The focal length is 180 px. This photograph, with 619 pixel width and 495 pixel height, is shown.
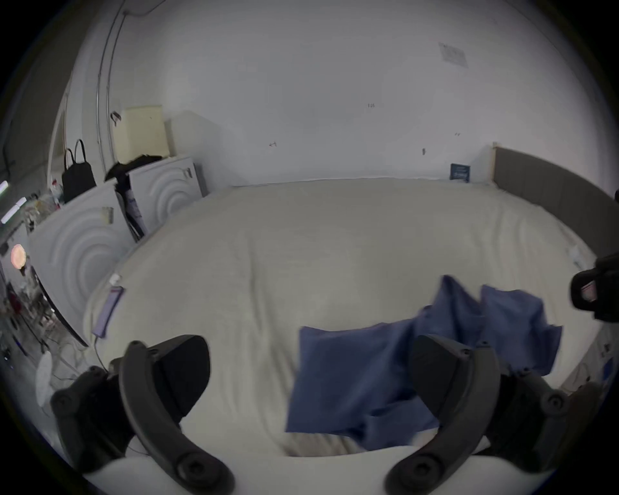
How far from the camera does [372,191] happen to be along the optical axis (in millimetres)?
709

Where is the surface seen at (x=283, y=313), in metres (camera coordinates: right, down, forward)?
(-0.040, 0.097, 0.259)

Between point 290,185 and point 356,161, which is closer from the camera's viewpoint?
point 290,185

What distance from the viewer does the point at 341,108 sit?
888mm

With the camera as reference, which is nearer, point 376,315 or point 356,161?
point 376,315

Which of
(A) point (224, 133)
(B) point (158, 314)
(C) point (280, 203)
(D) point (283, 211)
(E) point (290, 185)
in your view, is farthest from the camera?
(A) point (224, 133)

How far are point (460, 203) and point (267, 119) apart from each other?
116.7 cm

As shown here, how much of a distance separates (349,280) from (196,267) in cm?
34.8

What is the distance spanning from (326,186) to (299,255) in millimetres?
576

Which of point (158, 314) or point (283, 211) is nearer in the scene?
point (158, 314)

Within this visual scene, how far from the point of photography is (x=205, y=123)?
1006mm

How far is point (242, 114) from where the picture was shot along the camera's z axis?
3.168 ft

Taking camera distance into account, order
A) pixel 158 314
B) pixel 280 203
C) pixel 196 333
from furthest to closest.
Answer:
pixel 280 203
pixel 158 314
pixel 196 333

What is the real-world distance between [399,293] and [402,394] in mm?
170

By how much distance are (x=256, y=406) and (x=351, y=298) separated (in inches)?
7.81

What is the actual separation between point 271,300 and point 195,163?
146.5cm

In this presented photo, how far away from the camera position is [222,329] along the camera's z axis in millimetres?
241

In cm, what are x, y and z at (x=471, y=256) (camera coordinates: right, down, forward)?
(35.1, 1.8, 29.6)

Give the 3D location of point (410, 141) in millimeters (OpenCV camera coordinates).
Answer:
(637, -672, 917)

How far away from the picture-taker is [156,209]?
2.560 feet

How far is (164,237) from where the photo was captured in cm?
56.3

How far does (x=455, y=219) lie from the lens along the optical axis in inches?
17.00

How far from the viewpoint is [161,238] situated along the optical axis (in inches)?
22.15
